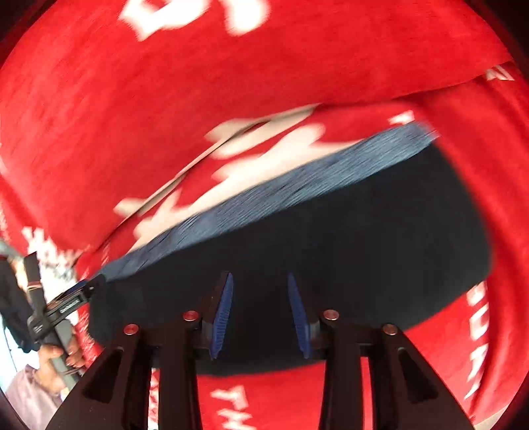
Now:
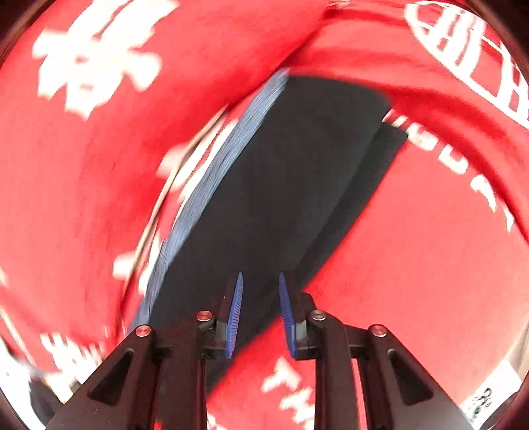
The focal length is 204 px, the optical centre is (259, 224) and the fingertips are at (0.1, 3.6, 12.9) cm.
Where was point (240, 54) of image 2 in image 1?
[377, 60]
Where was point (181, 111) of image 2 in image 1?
[268, 84]
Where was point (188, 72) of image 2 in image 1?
[298, 43]
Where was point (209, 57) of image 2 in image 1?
[339, 39]
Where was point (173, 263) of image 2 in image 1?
[187, 248]
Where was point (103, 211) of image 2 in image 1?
[124, 152]
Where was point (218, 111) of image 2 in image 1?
[309, 104]
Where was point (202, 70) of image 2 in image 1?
[320, 50]
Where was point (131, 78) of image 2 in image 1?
[227, 12]
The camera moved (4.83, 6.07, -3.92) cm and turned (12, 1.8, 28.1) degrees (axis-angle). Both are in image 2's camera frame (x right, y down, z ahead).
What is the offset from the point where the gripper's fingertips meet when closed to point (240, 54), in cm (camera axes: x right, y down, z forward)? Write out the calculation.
Same point in image 1: (377, 60)
Lens distortion: too large to triangulate
Depth ≈ 18.9 cm
Right of the camera ≈ -2.4 cm
Down from the camera ≈ -21.4 cm
Offset = (right, down, depth) - fingertips = (-2.4, -21.4, 18.9) - (0.1, 3.6, 12.9) = (-2.5, -25.0, 6.0) cm
Between the fingers? no
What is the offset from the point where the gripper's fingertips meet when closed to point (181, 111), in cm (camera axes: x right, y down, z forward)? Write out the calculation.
Same point in image 1: (268, 84)
Lens distortion: too large to triangulate
Depth ≈ 21.6 cm
Right of the camera ≈ -9.8 cm
Down from the camera ≈ -14.3 cm
Offset = (right, down, depth) - fingertips = (-9.8, -14.3, 21.6) - (0.1, 3.6, 12.9) = (-9.9, -17.9, 8.7) cm
Between the fingers? no
